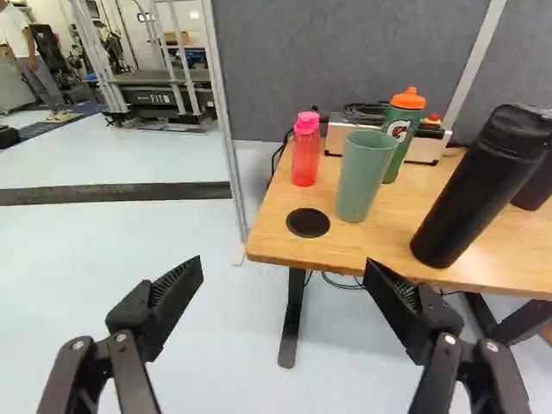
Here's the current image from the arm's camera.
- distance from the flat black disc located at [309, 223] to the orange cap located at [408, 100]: 34.1 centimetres.
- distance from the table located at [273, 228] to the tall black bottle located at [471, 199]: 31.4 centimetres.
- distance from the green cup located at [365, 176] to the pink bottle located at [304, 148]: 17.4 centimetres.
